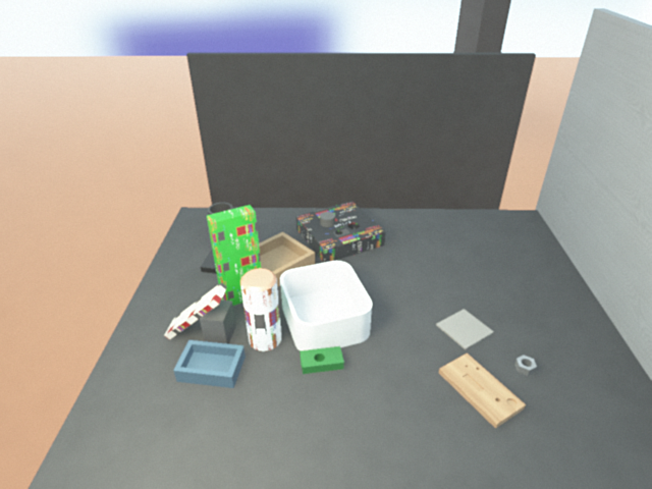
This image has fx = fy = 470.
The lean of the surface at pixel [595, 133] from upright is 0 deg.
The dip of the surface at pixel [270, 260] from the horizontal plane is 0 deg.
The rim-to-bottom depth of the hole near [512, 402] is 5 millimeters.
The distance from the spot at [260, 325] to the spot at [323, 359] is 113 millimeters.
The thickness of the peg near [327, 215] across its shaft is 32 millimeters.
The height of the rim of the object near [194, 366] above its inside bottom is 18 millimeters.
